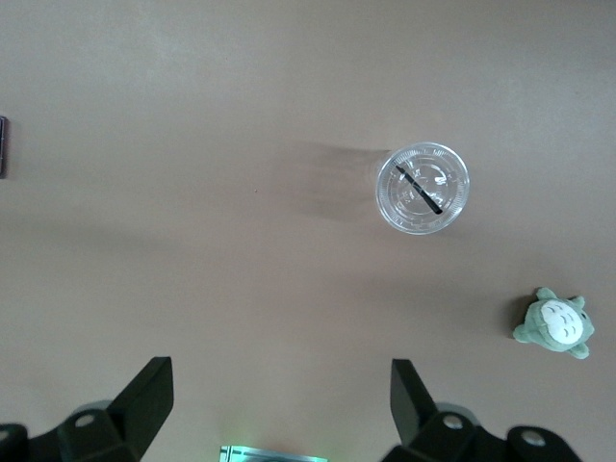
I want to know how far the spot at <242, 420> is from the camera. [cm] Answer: 64.7 cm
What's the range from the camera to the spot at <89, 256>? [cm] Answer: 56.4 cm
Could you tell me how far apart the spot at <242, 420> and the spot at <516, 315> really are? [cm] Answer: 49.2 cm
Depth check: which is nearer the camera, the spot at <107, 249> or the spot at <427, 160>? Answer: the spot at <427, 160>
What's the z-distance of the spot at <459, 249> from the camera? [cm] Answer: 55.8 cm
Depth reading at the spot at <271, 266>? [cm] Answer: 56.7 cm
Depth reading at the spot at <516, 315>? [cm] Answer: 58.8 cm
